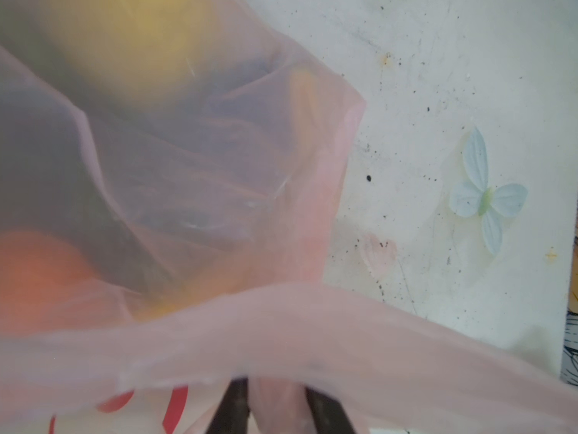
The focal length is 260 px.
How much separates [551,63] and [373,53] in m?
0.258

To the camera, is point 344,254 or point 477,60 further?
point 477,60

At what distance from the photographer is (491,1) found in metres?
0.279

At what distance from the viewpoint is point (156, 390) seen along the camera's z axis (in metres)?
0.138

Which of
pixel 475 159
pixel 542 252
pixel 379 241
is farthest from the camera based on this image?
pixel 542 252

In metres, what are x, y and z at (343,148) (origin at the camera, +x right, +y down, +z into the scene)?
(0.041, -0.048, 0.200)

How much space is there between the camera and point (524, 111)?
0.294 meters

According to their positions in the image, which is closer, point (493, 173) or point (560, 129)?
point (493, 173)

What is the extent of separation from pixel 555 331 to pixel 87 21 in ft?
1.631

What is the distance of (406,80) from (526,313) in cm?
26.3

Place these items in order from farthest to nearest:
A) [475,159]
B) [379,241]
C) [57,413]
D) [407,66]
[475,159] > [407,66] > [379,241] > [57,413]

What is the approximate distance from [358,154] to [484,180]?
0.150m

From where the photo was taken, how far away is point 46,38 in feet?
0.426

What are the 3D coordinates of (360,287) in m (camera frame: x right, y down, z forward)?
(0.055, 0.052, 0.200)

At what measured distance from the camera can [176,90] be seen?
0.151 metres

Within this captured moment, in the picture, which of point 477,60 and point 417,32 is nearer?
point 417,32

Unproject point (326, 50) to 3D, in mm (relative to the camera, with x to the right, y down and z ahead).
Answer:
(27, -114, 198)

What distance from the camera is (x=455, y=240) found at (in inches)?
9.59

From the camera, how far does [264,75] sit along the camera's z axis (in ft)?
0.579

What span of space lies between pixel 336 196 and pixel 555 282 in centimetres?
30.6

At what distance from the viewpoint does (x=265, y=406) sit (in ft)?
0.254

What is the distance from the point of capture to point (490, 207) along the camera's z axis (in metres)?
0.266

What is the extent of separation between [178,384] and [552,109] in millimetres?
453
